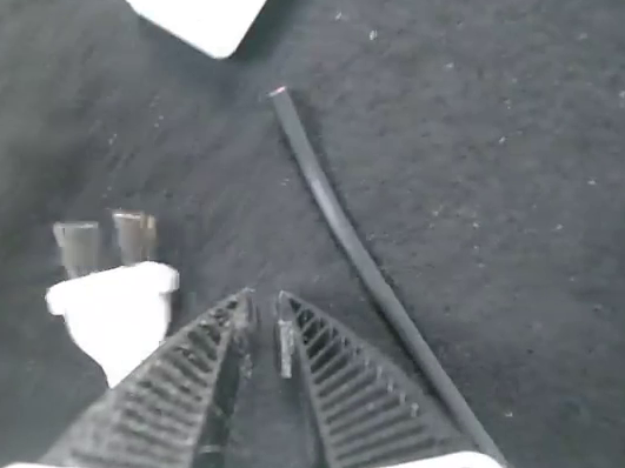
Tell me the distance from the viewpoint to the surface at <587, 179>. (Unit: metres) Number only.
0.133
How far away does the surface at <80, 252> sit from the point where this was shot, in metres? Number only.
0.135
I want to know how far the surface at <111, 224> is from the camera. (Unit: metres) Number only.
0.138
